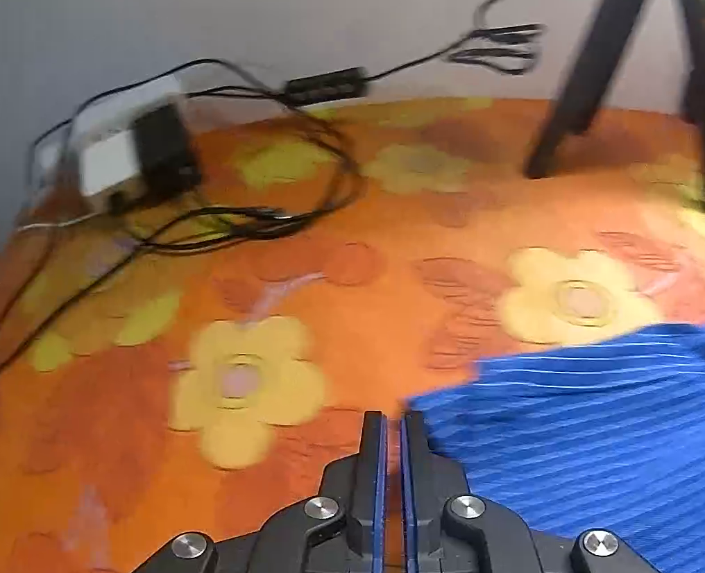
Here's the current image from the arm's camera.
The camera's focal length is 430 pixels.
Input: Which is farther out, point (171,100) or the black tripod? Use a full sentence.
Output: Out of point (171,100) and the black tripod, the one further from the camera is point (171,100).
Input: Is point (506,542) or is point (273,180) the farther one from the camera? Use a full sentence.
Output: Of point (506,542) and point (273,180), the one sitting further away is point (273,180).
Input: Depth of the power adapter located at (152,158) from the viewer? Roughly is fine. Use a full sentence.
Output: The range from the camera to the power adapter located at (152,158) is 0.26 m.
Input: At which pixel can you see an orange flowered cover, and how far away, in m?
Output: (277,297), 0.19 m
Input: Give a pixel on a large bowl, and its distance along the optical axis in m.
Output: I can't tell, because I don't see any large bowl.
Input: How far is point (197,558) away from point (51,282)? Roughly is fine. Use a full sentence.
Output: In the real scene, point (197,558) and point (51,282) are separated by 0.26 m, point to point.
